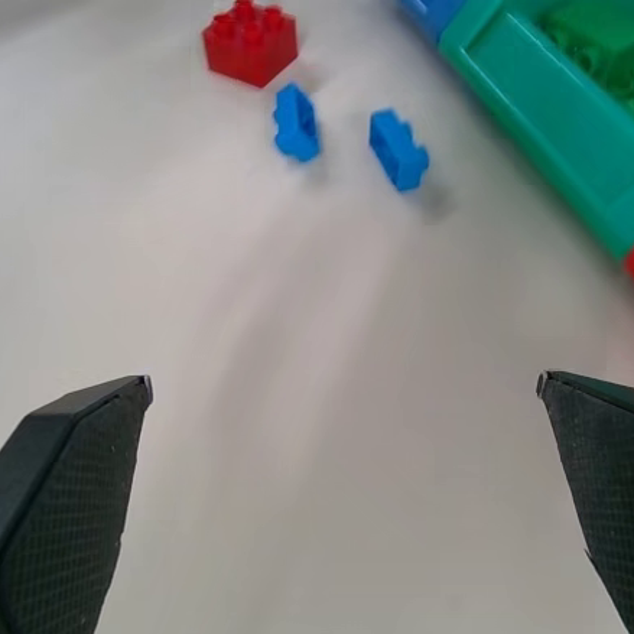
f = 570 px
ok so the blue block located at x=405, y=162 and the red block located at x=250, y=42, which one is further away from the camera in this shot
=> Between the blue block located at x=405, y=162 and the red block located at x=250, y=42, the one lying at greater depth is the red block.
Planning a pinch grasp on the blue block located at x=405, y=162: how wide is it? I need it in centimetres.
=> In reality, the blue block located at x=405, y=162 is 1.5 centimetres wide.
